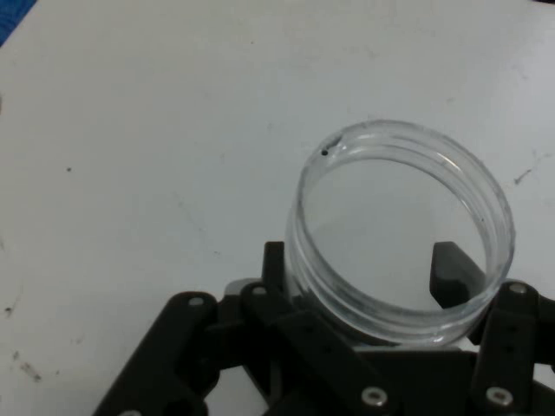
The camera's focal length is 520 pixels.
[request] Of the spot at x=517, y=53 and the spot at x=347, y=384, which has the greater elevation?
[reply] the spot at x=347, y=384
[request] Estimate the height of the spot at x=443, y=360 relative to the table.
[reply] about 20.0 centimetres
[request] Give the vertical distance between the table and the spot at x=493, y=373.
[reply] about 21.0 centimetres
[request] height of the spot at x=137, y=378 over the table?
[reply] about 20.0 centimetres
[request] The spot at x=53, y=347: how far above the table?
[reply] about 0.0 centimetres
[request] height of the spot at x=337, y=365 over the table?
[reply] about 21.0 centimetres
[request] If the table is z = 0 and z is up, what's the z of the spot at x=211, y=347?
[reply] about 17.8 centimetres
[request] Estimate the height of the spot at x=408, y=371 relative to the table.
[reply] about 20.2 centimetres
